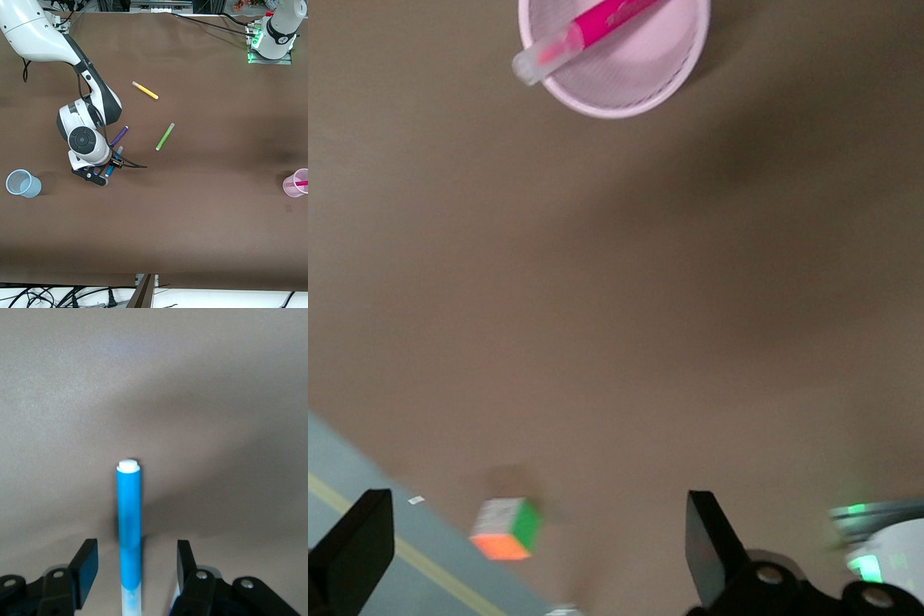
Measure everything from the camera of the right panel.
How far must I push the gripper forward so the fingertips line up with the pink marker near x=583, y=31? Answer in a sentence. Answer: The gripper's remaining advance to be level with the pink marker near x=583, y=31 is 0.099 m.
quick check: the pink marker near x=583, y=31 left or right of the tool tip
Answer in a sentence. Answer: To center on the pink marker near x=583, y=31, the arm must translate right.
